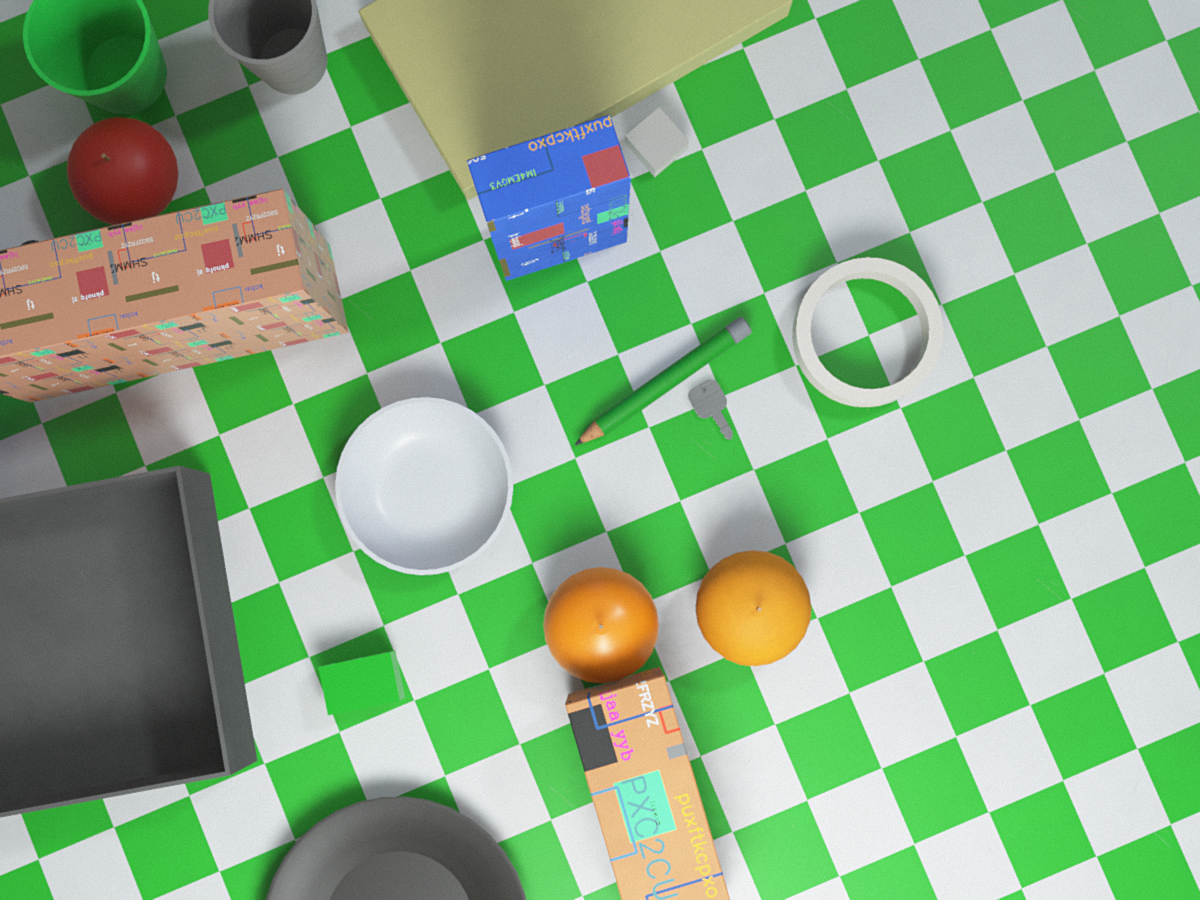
the cup at column 97, row 51 z-depth: 109.8 cm.
camera proximity the box at column 554, row 196 vs the marker at column 667, row 380: The box.
point-to-point distance the surface at column 560, row 6–the marker at column 667, row 380: 25.1 cm.
the surface at column 560, row 6 camera distance: 107.2 cm.
the surface at column 980, row 242 camera range: 109.0 cm.
